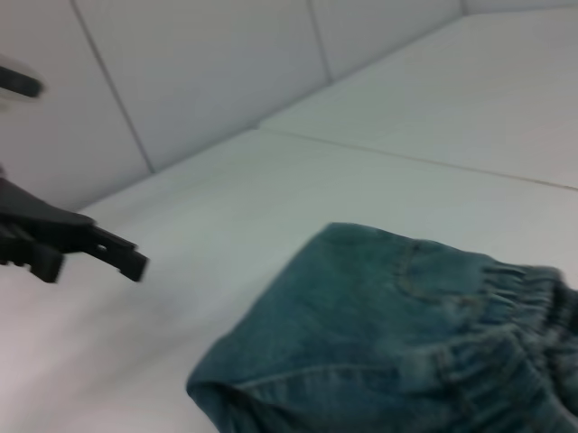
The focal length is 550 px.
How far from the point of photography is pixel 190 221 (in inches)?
26.84

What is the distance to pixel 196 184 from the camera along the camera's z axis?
0.795m

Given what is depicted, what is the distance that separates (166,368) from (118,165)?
50.4 centimetres

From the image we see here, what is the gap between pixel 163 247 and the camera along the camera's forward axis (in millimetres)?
638

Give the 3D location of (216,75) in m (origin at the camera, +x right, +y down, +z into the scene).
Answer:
(-0.130, -0.235, 0.904)

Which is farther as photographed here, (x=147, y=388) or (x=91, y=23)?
(x=91, y=23)

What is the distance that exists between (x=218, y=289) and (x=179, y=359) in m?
0.091

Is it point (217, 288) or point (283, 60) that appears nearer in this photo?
point (217, 288)

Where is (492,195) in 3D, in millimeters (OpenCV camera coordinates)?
(183, -21, 511)

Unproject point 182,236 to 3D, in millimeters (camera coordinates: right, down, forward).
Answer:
(-133, 22, 648)

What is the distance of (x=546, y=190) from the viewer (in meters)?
0.489

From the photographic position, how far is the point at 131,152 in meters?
0.871

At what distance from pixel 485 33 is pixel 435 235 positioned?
2.156 feet

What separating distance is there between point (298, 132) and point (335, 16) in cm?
27.0

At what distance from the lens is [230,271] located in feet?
1.783

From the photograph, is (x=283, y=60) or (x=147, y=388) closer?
(x=147, y=388)

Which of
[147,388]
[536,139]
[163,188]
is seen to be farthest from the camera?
[163,188]

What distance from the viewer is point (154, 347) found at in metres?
0.472

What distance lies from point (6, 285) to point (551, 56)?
79.0 centimetres

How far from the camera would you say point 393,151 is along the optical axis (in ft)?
2.209

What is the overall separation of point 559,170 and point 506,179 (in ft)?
0.152

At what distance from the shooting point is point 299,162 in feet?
2.430

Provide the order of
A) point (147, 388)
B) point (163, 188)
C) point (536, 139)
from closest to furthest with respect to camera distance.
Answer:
point (147, 388), point (536, 139), point (163, 188)
